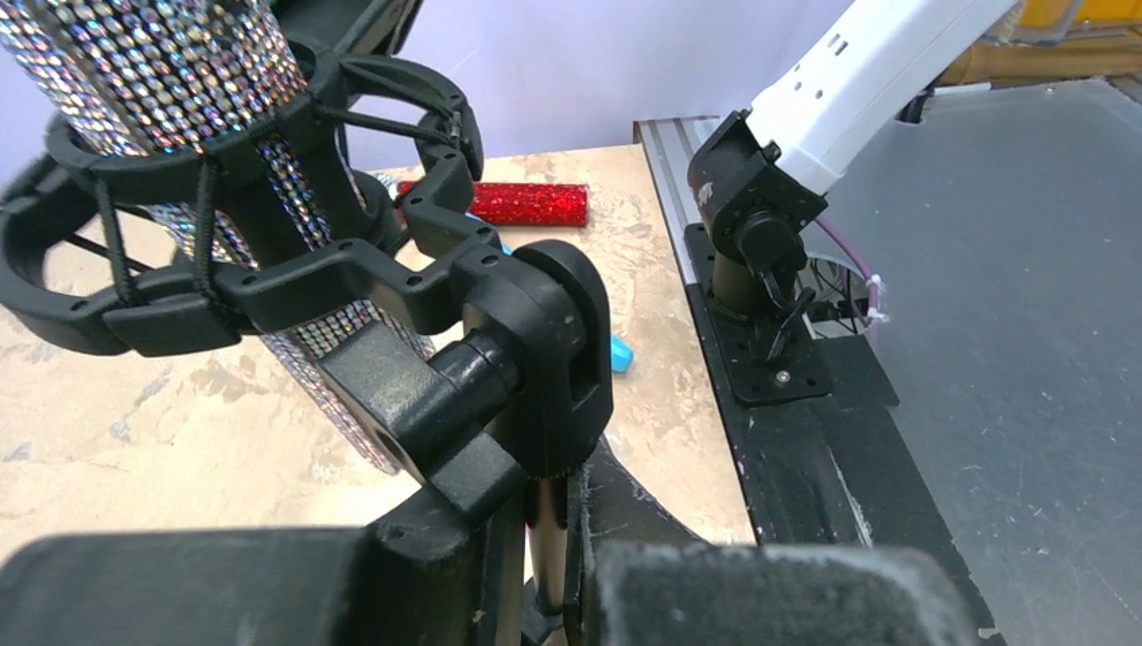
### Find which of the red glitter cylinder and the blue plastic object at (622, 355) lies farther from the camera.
red glitter cylinder

